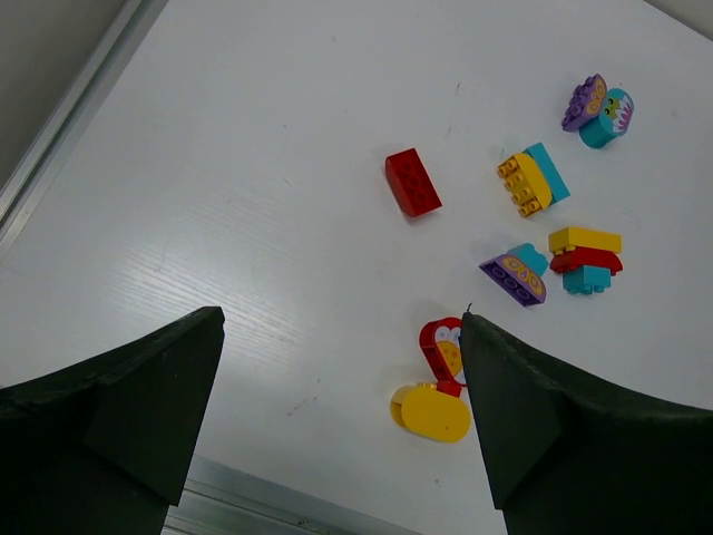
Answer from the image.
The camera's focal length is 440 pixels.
<question>Is the spot at pixel (107, 245) nearer than 20 centimeters to the camera or not? Yes or no?</question>
<answer>No</answer>
<question>The spot at pixel (695, 372) is less than 20 centimeters from camera, true? Yes or no?</question>
<answer>No</answer>
<question>Let me know the depth of the spot at pixel (449, 509). In cm, please. Roughly is fine.</question>
<answer>From the lens, the spot at pixel (449, 509) is about 39 centimeters away.</answer>
<question>Compute the depth of the spot at pixel (416, 196) in camera coordinates. In cm, please. Roughly is fine.</question>
<answer>Seen from the camera, the spot at pixel (416, 196) lies at a depth of 42 centimeters.</answer>
<question>Verify: the spot at pixel (364, 474) has smaller depth from the camera than the spot at pixel (398, 64). Yes or no?</question>
<answer>Yes</answer>
